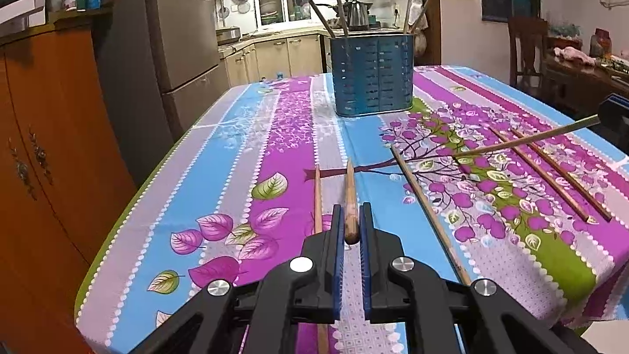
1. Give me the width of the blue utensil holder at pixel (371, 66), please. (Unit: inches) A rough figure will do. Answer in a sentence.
The blue utensil holder at pixel (371, 66) has a width of 6 inches.
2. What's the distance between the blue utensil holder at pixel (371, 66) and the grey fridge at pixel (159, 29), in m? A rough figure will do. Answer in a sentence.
In the real scene, the blue utensil holder at pixel (371, 66) and the grey fridge at pixel (159, 29) are separated by 0.74 metres, point to point.
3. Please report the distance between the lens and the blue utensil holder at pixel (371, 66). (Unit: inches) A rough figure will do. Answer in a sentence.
The distance between the lens and the blue utensil holder at pixel (371, 66) is 18 inches.
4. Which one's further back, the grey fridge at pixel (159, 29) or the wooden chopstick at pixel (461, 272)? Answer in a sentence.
Of the grey fridge at pixel (159, 29) and the wooden chopstick at pixel (461, 272), the more remote from the camera is the grey fridge.
